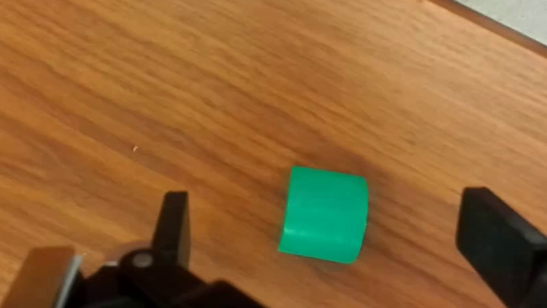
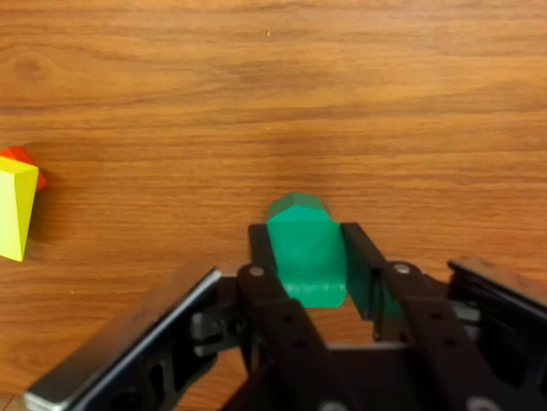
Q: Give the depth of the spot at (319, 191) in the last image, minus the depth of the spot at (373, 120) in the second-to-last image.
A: 4.4 centimetres
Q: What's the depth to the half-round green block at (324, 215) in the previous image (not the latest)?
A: Approximately 18.7 centimetres
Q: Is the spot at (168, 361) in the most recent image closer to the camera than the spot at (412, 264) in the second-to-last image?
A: Yes
